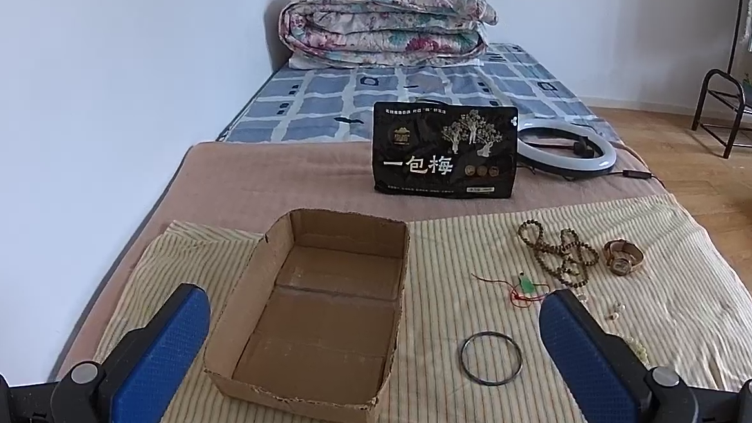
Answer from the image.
Ignore everything else; how wide is the black snack bag in centimeters?
14.8 centimeters
The black snack bag length in centimeters?
23.1 centimeters
What's the range from the camera to the cardboard box at (303,335) in centimeters?
41.3 centimeters
For this image, determine the depth of the black snack bag. (Unit: centimeters)
63.0 centimeters
